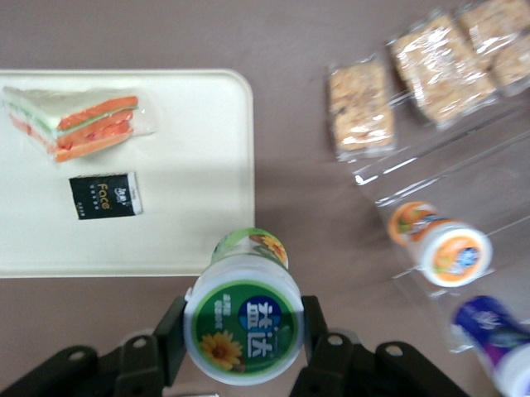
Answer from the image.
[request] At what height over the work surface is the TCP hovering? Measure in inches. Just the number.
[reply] 10.8
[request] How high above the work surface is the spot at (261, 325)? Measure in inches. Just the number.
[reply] 11.4
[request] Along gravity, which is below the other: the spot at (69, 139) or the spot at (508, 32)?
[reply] spot at (508, 32)
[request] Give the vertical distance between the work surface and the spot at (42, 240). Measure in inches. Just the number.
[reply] 0.0
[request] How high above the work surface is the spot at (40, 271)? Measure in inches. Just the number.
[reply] 0.0
